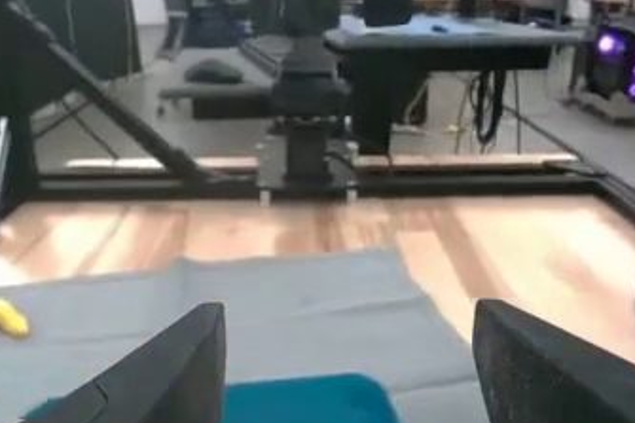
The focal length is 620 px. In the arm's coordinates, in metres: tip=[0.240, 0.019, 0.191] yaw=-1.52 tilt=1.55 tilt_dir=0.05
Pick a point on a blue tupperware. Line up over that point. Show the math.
Blue tupperware: pixel (319, 414)
Going straight down, the gripper lands: below the image
Offset right in the image ≈ 0.010 m
Offset up in the image ≈ 0.176 m
Image right, in the arm's axes = (cos(yaw), sin(yaw)) = (cos(-1.52), sin(-1.52)) = (0.051, -0.999)
Image up, in the arm's axes = (-sin(yaw), cos(yaw)) = (0.999, 0.051)
Move = offset right × image right + offset up × image up = 0.010 × (0.051, -0.999) + 0.176 × (0.999, 0.051) = (0.176, -0.001) m
New position = tip + move = (0.240, 0.019) + (0.176, -0.001) = (0.416, 0.018) m
Length of the move = √(0.176² + (-0.001)²) = 0.176 m
Lined up to begin with (within 0.02 m)? 0.176 ≥ 0.02, so no
